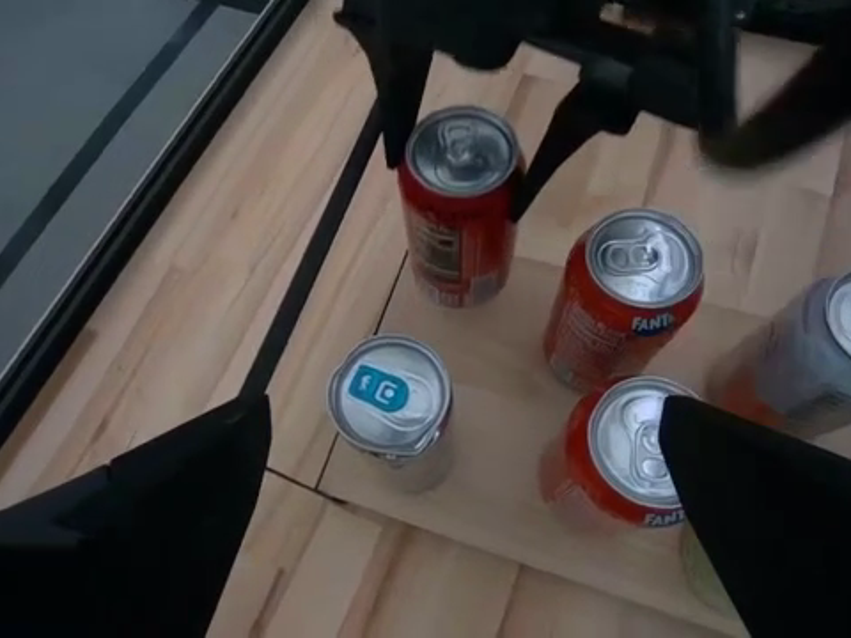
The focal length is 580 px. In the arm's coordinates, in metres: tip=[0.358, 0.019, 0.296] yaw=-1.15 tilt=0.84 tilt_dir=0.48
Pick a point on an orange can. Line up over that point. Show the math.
Orange can: pixel (601, 470)
Going straight down, the gripper lands at: (463, 569)
Gap right in the image ≈ 0.056 m
Gap up in the image ≈ 0.022 m
Image right, in the arm's axes = (cos(yaw), sin(yaw)) = (cos(-1.15), sin(-1.15)) = (0.408, -0.913)
Image up, in the arm's axes = (-sin(yaw), cos(yaw)) = (0.913, 0.408)
Move = gap right * image right + gap up * image up = 0.056 * (0.408, -0.913) + 0.022 * (0.913, 0.408) = (0.043, -0.042) m
Target = tip + move = (0.358, 0.019) + (0.043, -0.042) = (0.401, -0.023) m
Length of the move = sqrt(0.043^2 + (-0.042)^2) = 0.060 m
Already lined up (within 0.02 m)? 0.060 >= 0.02, so no
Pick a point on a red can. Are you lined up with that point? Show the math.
Red can: pixel (460, 169)
Going straight down, the gripper lands at: (463, 569)
Gap right in the image ≈ 0.003 m
Gap up in the image ≈ 0.158 m
Image right, in the arm's axes = (cos(yaw), sin(yaw)) = (cos(-1.15), sin(-1.15)) = (0.408, -0.913)
Image up, in the arm's axes = (-sin(yaw), cos(yaw)) = (0.913, 0.408)
Move = gap right * image right + gap up * image up = 0.003 * (0.408, -0.913) + 0.158 * (0.913, 0.408) = (0.145, 0.062) m
Target = tip + move = (0.358, 0.019) + (0.145, 0.062) = (0.503, 0.081) m
Length of the move = sqrt(0.145^2 + 0.062^2) = 0.158 m
Lined up (within 0.02 m)? 0.158 >= 0.02, so no
